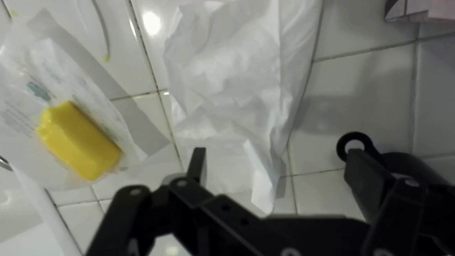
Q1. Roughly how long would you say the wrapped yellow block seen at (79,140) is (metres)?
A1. 0.077

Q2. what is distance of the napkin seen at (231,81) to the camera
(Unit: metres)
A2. 0.226

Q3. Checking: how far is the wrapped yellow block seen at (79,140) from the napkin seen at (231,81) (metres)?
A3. 0.150

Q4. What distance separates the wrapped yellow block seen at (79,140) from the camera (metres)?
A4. 0.241

